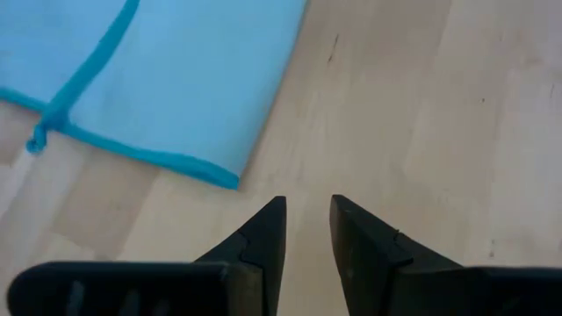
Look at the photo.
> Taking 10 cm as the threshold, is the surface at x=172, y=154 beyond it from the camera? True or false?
true
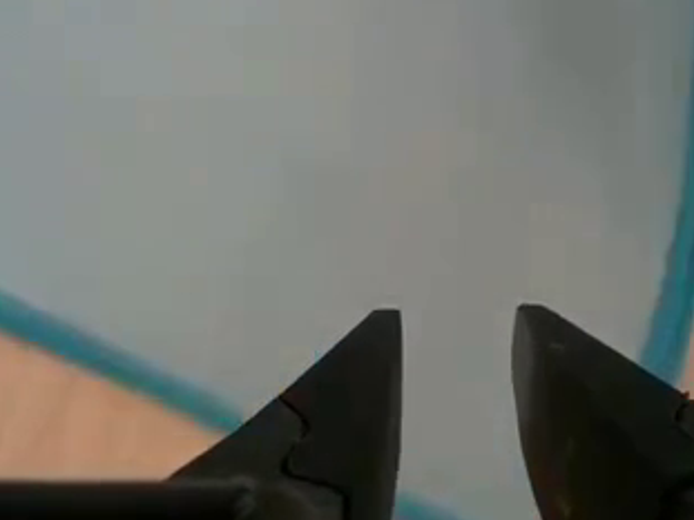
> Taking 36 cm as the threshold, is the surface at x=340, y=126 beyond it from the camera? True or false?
false
